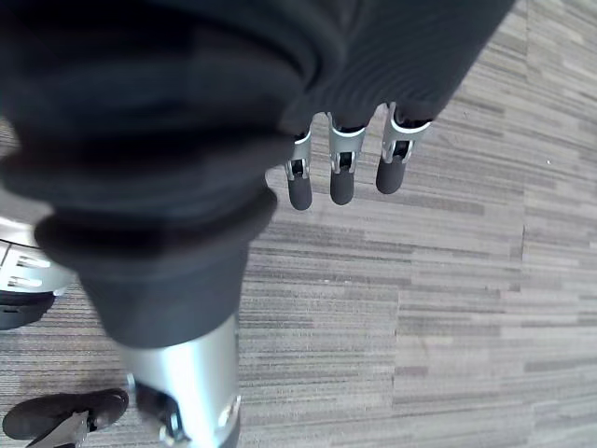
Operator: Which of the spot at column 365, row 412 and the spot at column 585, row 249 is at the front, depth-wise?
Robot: The spot at column 365, row 412
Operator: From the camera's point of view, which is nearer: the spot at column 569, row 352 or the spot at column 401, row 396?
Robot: The spot at column 401, row 396
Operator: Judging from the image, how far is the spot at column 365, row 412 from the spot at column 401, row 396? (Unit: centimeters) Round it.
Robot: 9 centimetres
